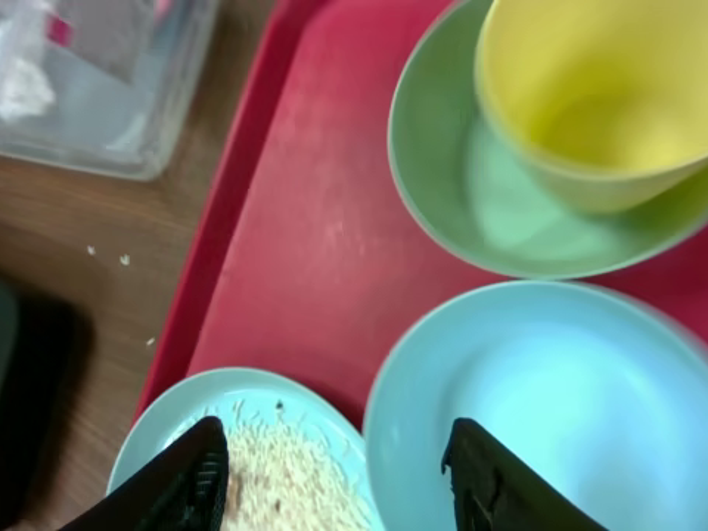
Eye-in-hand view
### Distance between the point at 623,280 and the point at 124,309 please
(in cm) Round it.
28 cm

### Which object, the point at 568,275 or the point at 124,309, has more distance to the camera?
the point at 124,309

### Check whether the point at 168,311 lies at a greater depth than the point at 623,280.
yes

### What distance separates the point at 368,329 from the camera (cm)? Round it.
24 cm

